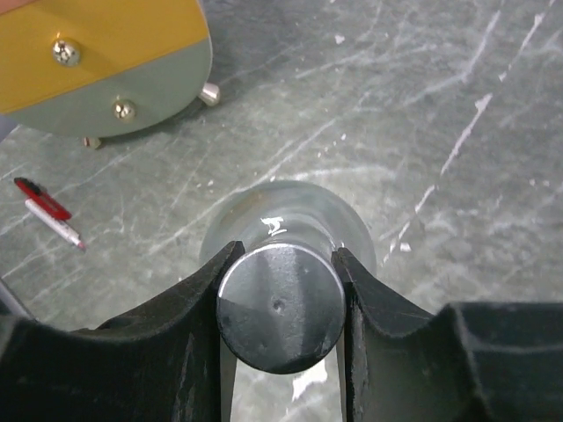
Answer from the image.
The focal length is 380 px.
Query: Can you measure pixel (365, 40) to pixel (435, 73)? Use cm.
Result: 9.2 cm
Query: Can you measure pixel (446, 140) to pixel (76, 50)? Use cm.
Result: 33.2 cm
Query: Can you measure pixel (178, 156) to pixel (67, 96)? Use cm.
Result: 11.6 cm
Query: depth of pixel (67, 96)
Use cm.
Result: 37.5 cm
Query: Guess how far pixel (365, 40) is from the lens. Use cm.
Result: 42.4 cm
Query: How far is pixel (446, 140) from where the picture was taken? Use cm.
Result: 34.7 cm
